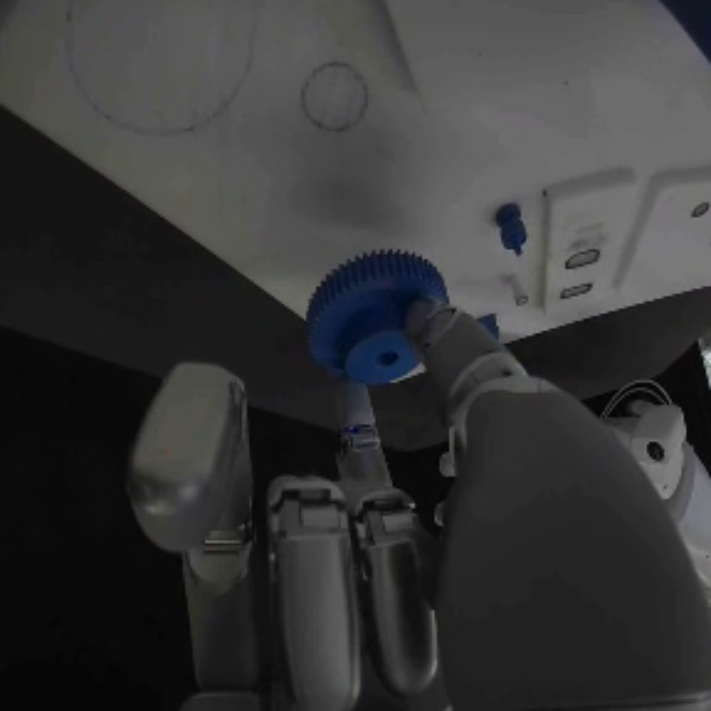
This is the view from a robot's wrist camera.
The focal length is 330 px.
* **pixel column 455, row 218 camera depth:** 0.166 m
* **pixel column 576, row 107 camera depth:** 0.106 m
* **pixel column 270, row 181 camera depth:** 0.138 m
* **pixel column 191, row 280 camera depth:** 0.184 m
